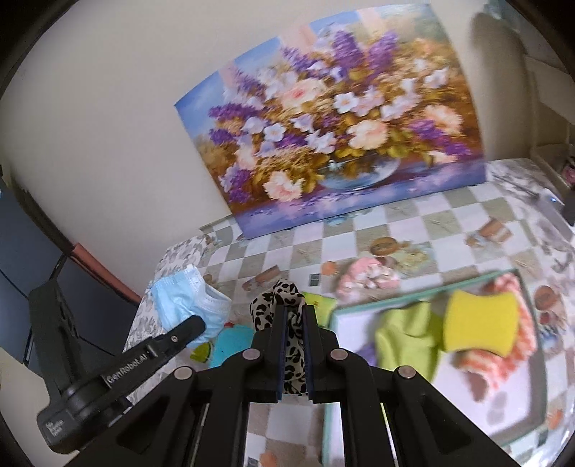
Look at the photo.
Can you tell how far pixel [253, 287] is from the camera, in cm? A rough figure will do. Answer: I'd estimate 45 centimetres.
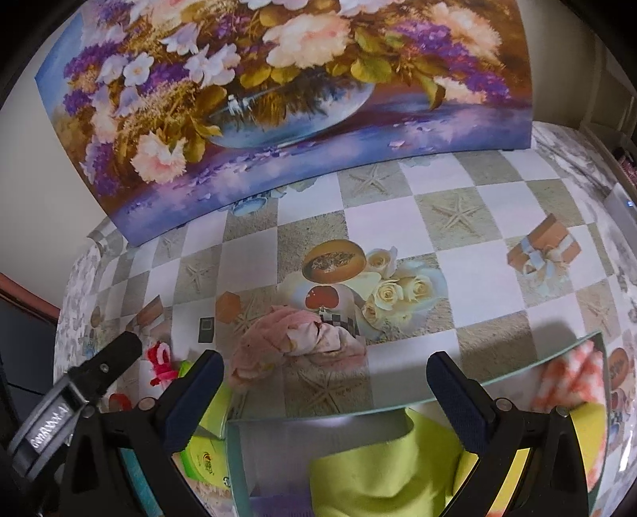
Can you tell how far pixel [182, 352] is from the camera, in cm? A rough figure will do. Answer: I'd estimate 21 centimetres.
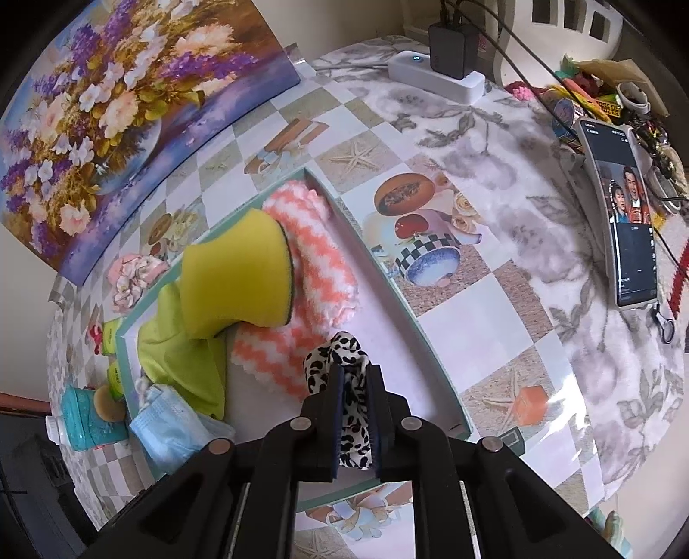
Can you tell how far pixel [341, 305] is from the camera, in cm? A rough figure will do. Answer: I'd estimate 15 centimetres.
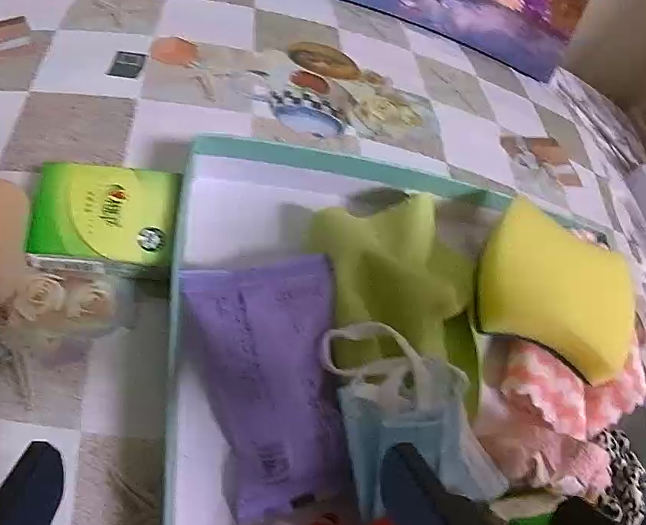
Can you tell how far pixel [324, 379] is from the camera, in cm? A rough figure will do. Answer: I'd estimate 17 centimetres.
